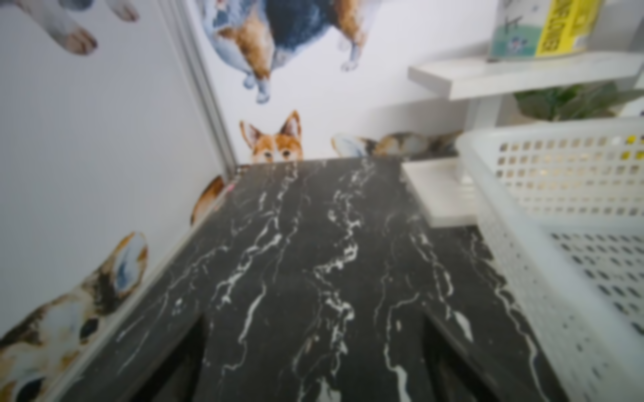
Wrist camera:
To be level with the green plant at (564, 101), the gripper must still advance 23.0 centimetres.
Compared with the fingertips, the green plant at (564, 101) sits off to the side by 30.5 centimetres right.
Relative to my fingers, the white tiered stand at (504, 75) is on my right.
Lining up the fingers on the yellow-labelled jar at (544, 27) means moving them 21.9 centimetres right and 12.5 centimetres up.
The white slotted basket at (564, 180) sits 29.7 centimetres from the gripper's fingertips.
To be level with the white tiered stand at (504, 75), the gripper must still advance 15.9 centimetres.
